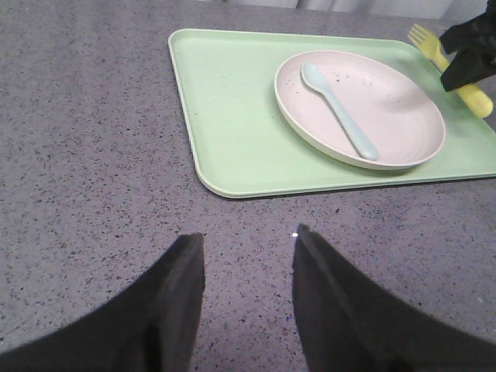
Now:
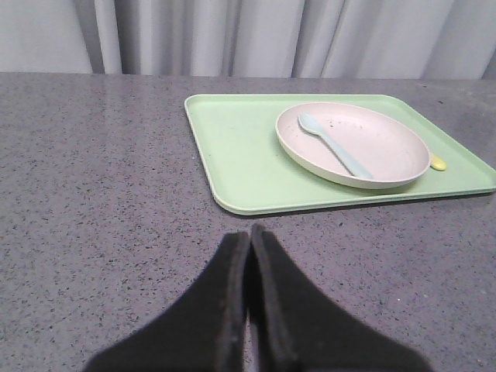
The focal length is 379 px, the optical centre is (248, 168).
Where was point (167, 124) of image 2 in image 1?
[147, 67]
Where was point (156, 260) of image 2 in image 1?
[126, 252]
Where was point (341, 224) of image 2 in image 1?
[337, 210]
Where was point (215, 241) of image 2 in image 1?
[195, 229]
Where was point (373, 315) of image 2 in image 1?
hidden
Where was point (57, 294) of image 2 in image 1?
[9, 296]
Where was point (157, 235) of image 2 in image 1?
[129, 221]
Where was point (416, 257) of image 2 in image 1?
[414, 255]
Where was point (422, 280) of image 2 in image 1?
[418, 285]
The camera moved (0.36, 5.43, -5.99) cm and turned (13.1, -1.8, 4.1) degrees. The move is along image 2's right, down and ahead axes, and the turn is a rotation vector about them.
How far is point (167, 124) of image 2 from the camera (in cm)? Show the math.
Match in image 1: (147, 67)
Lens distortion: small
With the camera's turn undone = (147, 67) rotated by (-13.1, 1.8, -4.1) degrees = (159, 163)
Disparity in y = 163 - 124 = 39 px
Pixels from centre = 163 - 168 = -5 px
Depth = (focal length · move down - pixels from centre · move ahead) / disparity = (379 · 5.43 - (-5) · (-5.99)) / 39 = (2057.97 - 29.95) / 39 = 2028.02 / 39 = 52.0 cm
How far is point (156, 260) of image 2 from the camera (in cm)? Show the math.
Match in image 1: (126, 252)
Lens distortion: small
With the camera's turn undone = (126, 252) rotated by (-13.1, 1.8, -4.1) degrees = (139, 357)
Disparity in y = 357 - 260 = 97 px
Pixels from centre = 357 - 168 = 189 px
Depth = (focal length · move down - pixels from centre · move ahead) / disparity = (379 · 5.43 - 189 · (-5.99)) / 97 = (2057.97 - (-1132.11)) / 97 = 3190.08 / 97 = 32.9 cm
